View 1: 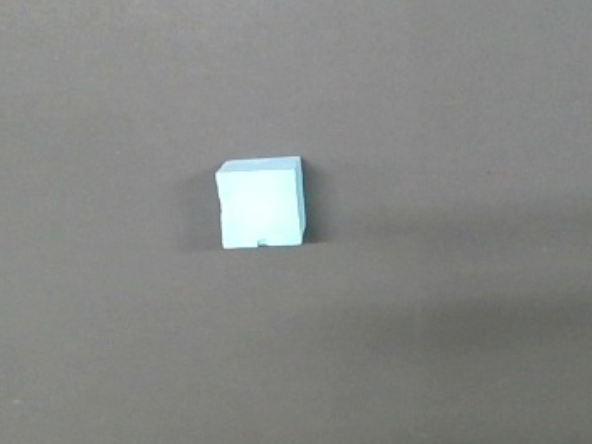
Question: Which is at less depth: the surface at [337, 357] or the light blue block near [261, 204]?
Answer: light blue block near [261, 204]

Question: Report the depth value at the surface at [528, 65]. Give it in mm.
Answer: 516

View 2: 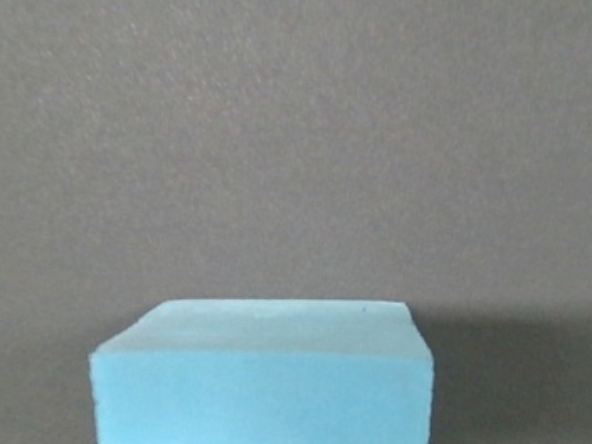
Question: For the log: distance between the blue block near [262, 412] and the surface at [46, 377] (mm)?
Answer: 94

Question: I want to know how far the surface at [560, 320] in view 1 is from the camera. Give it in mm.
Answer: 563

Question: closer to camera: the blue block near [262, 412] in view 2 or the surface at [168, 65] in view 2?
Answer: blue block near [262, 412] in view 2

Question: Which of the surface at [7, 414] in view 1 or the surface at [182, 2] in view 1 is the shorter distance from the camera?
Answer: surface at [182, 2] in view 1

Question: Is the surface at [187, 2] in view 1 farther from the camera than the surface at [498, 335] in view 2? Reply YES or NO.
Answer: YES

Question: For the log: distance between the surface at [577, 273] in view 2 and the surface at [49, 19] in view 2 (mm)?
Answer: 150

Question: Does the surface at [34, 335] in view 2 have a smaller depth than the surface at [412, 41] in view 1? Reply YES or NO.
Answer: YES

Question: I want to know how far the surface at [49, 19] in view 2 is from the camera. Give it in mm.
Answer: 172

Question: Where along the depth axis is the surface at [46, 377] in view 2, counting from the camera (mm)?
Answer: 174

